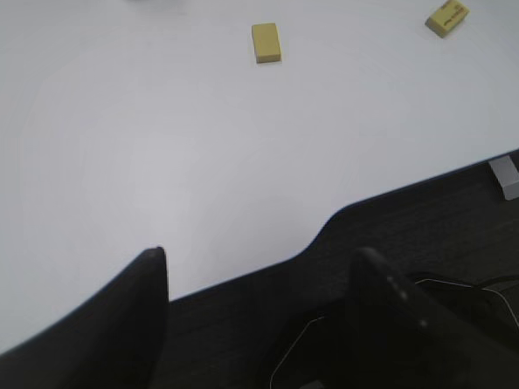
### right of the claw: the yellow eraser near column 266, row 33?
yes

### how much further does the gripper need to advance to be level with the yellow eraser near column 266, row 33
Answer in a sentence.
Ignoring sideways offset, the yellow eraser near column 266, row 33 is ahead of the fingertips along the gripper's pointing direction by 289 millimeters.

